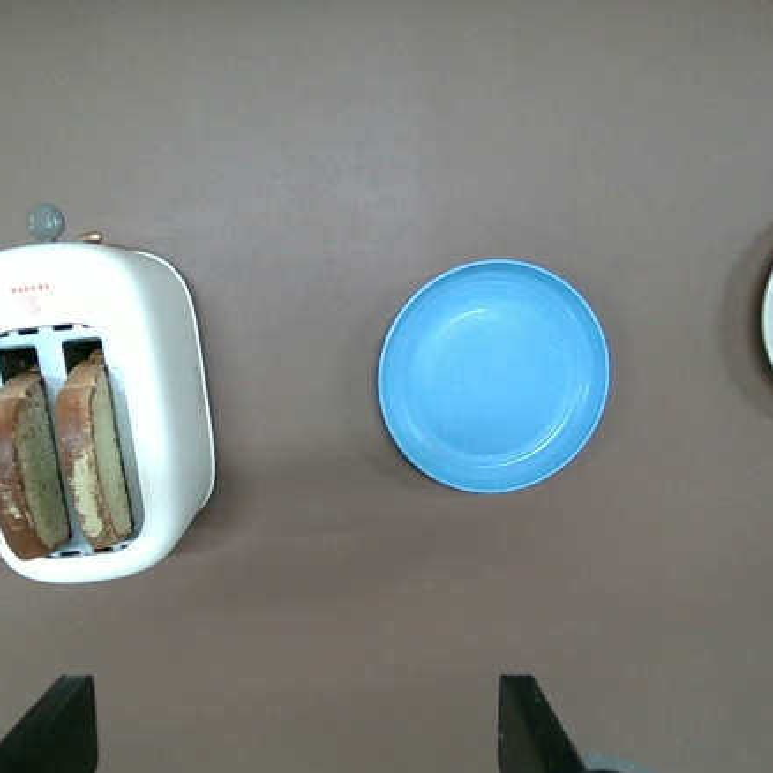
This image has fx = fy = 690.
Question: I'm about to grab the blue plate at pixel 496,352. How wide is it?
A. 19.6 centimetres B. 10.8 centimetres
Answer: A

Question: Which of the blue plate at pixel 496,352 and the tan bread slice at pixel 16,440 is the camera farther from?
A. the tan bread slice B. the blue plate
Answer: B

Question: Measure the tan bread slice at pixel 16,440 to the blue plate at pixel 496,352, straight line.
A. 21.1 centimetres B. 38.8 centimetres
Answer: B

